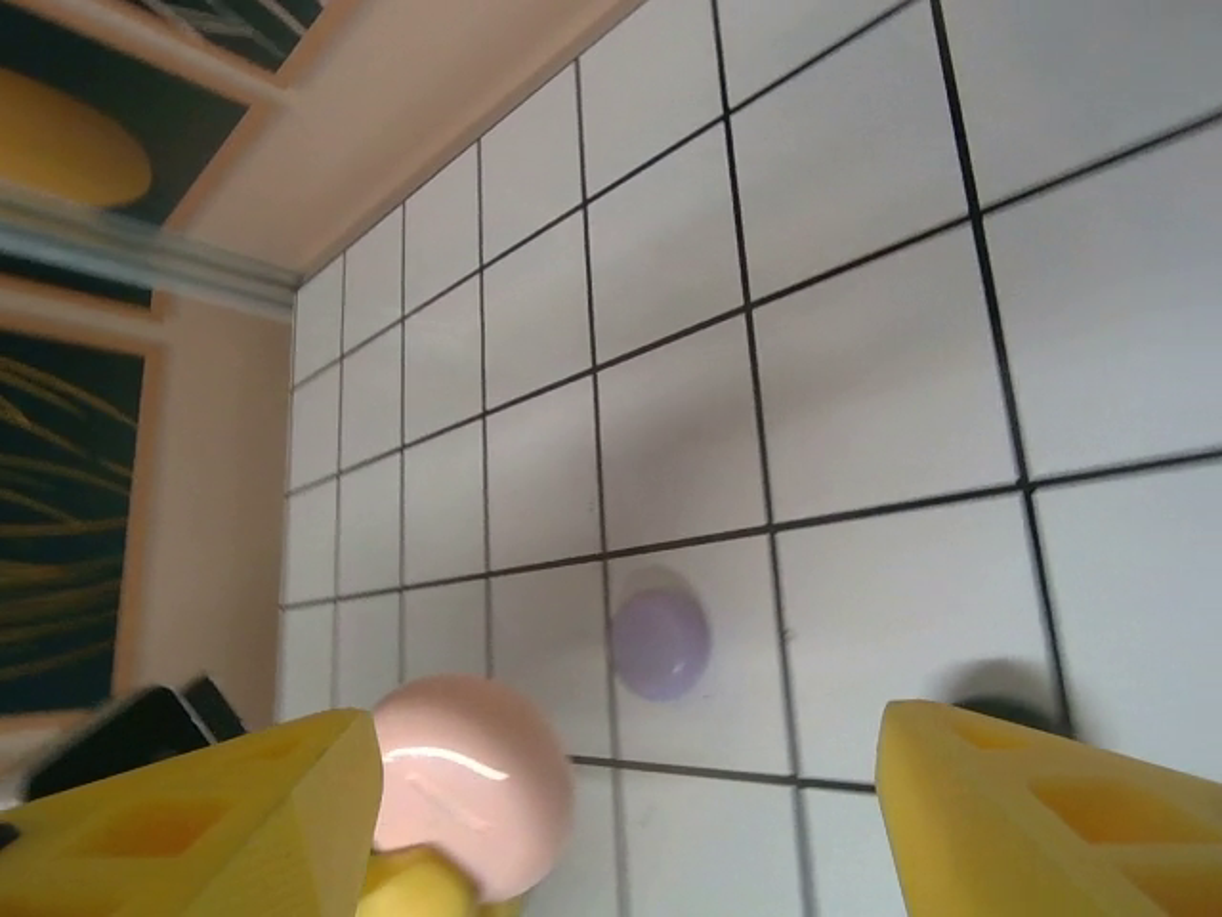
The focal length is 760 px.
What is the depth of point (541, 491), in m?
0.427
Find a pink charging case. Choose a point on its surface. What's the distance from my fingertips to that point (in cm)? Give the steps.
Where the fingertips would meet: pixel (627, 744), depth ≈ 9.3 cm
Pink charging case: pixel (466, 784), depth ≈ 14.5 cm
Ahead = object depth − fingertip depth = 14.5 − 9.3 = 5.2 cm
Right of the fingertips ≈ -3.0 cm
Down from the fingertips ≈ 2.7 cm
Straight-line distance = √(ahead² + right² + down²) = √(5.2² + (-3.0)² + 2.7²) = 6.6 cm
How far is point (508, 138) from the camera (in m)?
0.494
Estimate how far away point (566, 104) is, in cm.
45.4
